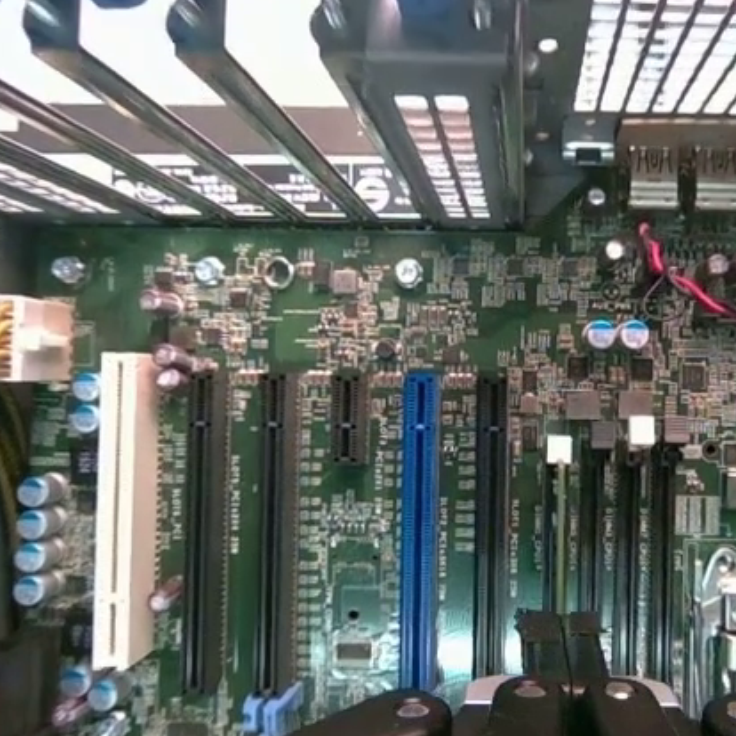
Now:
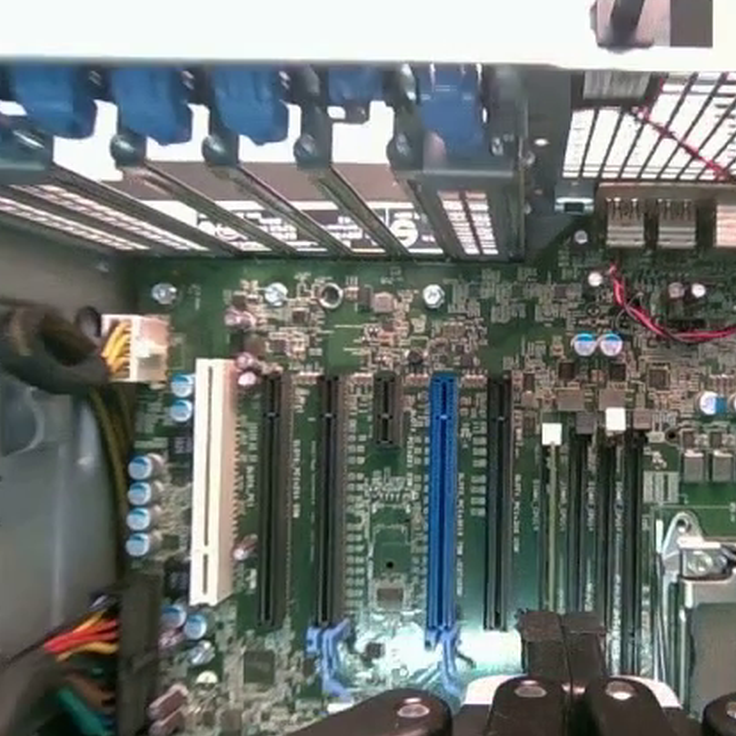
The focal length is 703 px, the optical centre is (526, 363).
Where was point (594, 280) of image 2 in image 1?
[613, 251]
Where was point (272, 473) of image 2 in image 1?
[202, 498]
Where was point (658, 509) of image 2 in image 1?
[694, 543]
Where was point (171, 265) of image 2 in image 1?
[78, 234]
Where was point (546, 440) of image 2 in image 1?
[553, 456]
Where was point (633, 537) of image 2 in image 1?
[663, 580]
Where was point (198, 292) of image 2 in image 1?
[111, 268]
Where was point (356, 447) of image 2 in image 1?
[311, 464]
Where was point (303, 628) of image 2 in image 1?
[241, 696]
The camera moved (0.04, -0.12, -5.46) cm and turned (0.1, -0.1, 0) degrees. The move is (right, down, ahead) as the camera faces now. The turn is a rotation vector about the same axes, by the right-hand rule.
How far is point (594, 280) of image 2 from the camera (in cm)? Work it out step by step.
Same point in image 1: (613, 251)
Lens distortion: small
With the camera's turn undone = (613, 251) rotated by (-0.1, 0.1, 0) degrees = (614, 252)
Disparity in y = 252 - 280 = -28 px
Pixels from centre = 252 - 363 = -111 px
Depth = (focal length * move down - pixels from centre * move ahead) / disparity = (703 * (-0.12) - (-111) * (-5.46)) / (-28) = (-84.36 - 606.06) / (-28) = -690.42 / (-28) = 24.7 cm
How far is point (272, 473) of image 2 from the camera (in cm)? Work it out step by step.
Same point in image 1: (202, 498)
Lens distortion: small
With the camera's turn undone = (202, 498) rotated by (-0.1, 0.1, 0) degrees = (203, 499)
Disparity in x = 203 - 272 = -69 px
Pixels from centre = 203 - 526 = -323 px
Depth = (focal length * move right - pixels from centre * move ahead) / disparity = (703 * 0.04 - (-323) * (-5.46)) / (-69) = (28.12 - 1763.58) / (-69) = -1735.46 / (-69) = 25.2 cm
